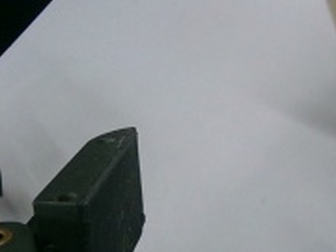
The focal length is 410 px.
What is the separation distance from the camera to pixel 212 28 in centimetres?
31.7

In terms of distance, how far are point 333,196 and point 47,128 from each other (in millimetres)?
258

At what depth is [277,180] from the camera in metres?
0.207

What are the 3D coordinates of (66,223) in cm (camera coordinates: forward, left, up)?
(7.3, 1.7, -1.7)

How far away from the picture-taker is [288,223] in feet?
0.623

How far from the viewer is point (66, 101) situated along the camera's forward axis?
0.374 metres

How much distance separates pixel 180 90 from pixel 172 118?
0.96 inches

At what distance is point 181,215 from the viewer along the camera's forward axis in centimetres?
23.0

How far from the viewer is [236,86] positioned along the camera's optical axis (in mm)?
266

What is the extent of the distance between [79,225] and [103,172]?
0.014 m

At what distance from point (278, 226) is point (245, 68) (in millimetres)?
119

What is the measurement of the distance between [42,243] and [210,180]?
0.165m

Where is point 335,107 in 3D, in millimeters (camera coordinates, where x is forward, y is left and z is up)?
(212, -91, 11)

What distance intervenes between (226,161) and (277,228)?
2.19 inches

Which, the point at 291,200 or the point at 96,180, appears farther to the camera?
the point at 291,200

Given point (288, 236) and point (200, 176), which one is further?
point (200, 176)

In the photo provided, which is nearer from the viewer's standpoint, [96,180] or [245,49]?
[96,180]

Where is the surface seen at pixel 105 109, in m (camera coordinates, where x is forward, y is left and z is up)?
(0.335, 0.048, 0.012)

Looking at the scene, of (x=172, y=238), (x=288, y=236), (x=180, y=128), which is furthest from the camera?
(x=180, y=128)

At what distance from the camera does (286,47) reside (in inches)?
10.24

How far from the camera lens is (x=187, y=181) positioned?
0.243 metres

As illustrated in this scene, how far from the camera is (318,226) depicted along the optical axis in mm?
180

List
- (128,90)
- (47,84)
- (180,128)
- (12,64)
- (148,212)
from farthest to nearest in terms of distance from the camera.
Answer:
(12,64), (47,84), (128,90), (180,128), (148,212)
